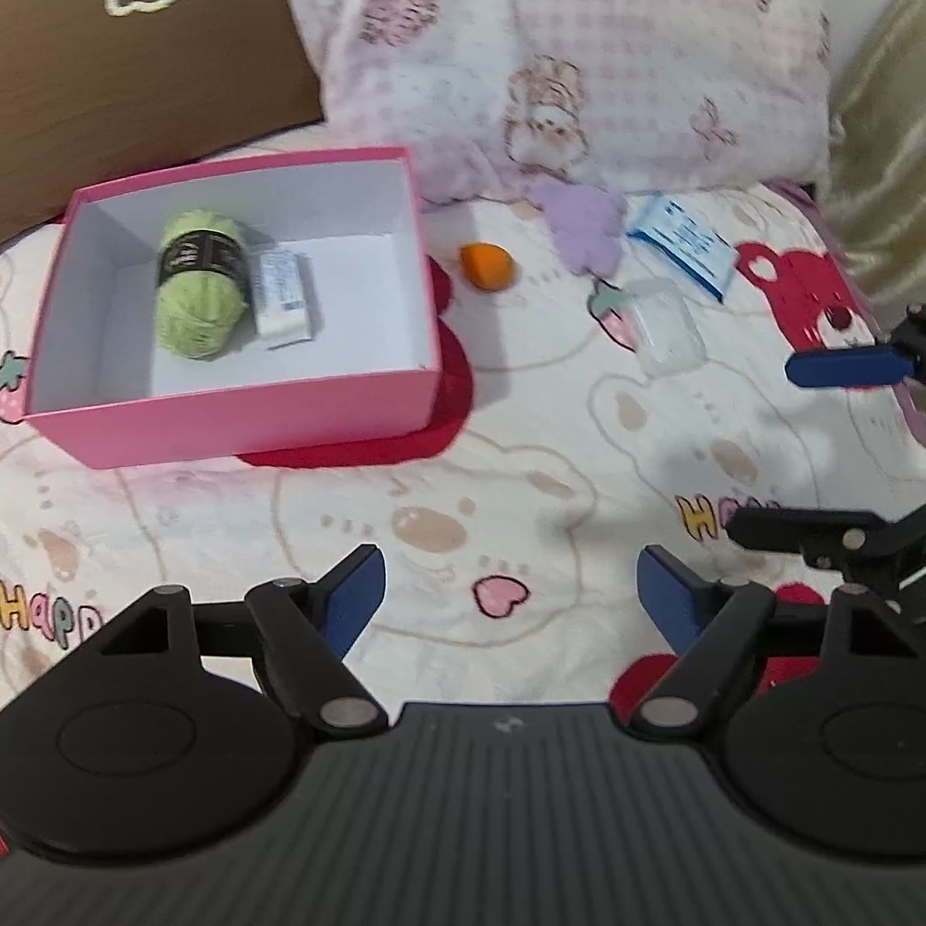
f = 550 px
**Question:** Someone sees this photo directly on a screen. Which half, right or left, should they look at to find the blue-white tissue pack?
**Answer:** right

**Question:** When the purple plush is pulled away from the green yarn ball at (200, 291), which side of the purple plush goes first, right or left?
**Answer:** right

**Question:** Which statement about distance from the camera is true: the green yarn ball at (200, 291) is nearer or the blue-white tissue pack is nearer?
**Answer:** the green yarn ball is nearer

**Question:** If a tool sweeps the purple plush leftward in the camera image, does the purple plush get closer to the small white packet at (285, 299)?
**Answer:** yes

